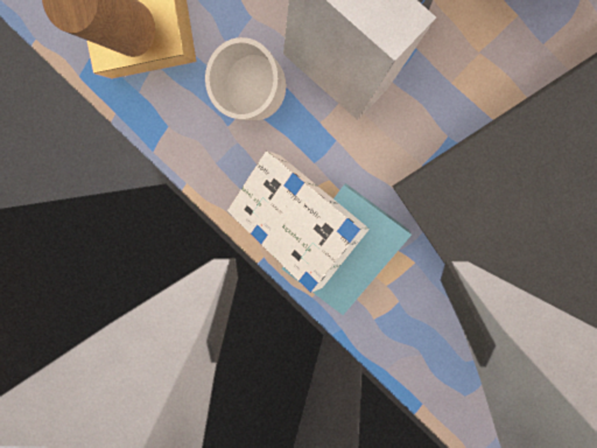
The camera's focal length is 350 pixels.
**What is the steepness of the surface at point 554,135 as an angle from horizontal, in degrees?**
0

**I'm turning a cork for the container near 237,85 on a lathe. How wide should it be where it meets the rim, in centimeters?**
4.8

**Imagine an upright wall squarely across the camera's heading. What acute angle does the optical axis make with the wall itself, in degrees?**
16

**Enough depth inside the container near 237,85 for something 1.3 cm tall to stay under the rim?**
yes

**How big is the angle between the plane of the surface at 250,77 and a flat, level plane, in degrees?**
0

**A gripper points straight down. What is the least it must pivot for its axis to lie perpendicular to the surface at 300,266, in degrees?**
18

